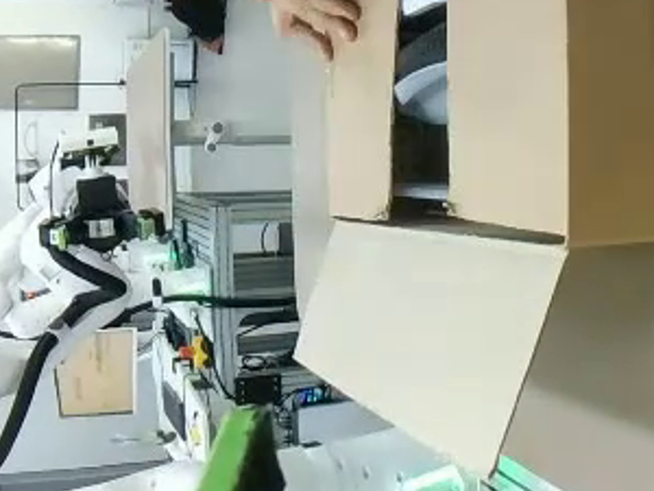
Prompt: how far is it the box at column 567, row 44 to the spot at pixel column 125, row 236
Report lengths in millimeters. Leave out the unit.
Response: 704

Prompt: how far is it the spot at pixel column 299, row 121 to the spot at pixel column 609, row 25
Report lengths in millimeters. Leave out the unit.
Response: 750

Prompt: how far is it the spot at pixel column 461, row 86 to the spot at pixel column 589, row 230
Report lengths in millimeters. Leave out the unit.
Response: 117

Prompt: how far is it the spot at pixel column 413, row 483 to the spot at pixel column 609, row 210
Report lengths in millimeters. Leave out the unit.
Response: 656

